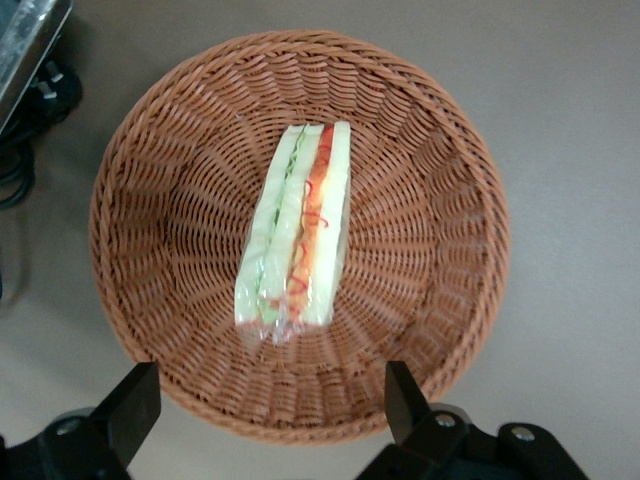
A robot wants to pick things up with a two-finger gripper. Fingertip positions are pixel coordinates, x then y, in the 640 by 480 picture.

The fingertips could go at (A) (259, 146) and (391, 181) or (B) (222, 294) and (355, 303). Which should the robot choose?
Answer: B

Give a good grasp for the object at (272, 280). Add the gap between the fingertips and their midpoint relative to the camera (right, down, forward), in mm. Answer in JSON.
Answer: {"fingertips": [[231, 259], [351, 262]], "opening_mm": 68, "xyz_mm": [-18, 9, 219]}

